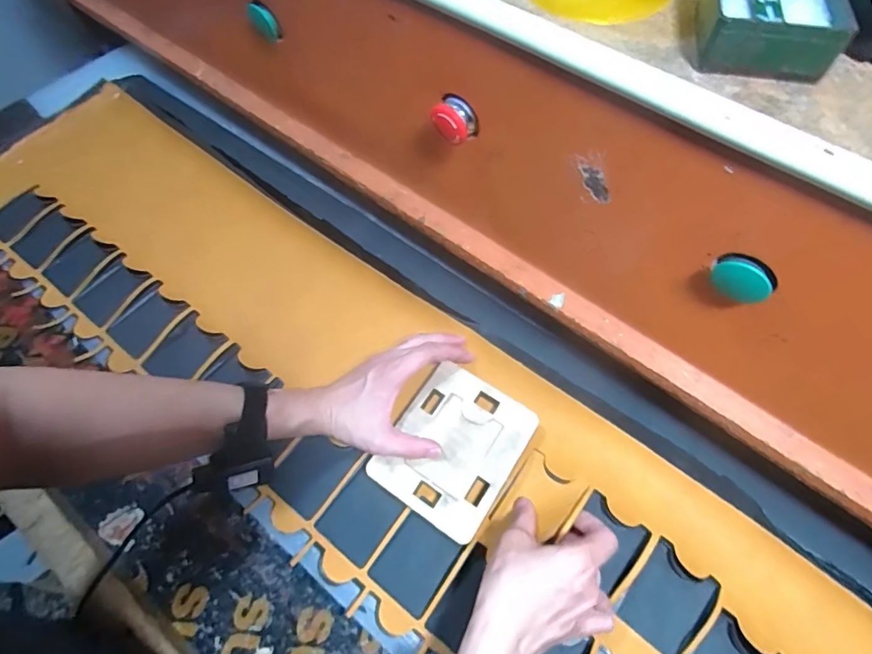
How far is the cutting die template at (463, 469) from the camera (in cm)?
51.1
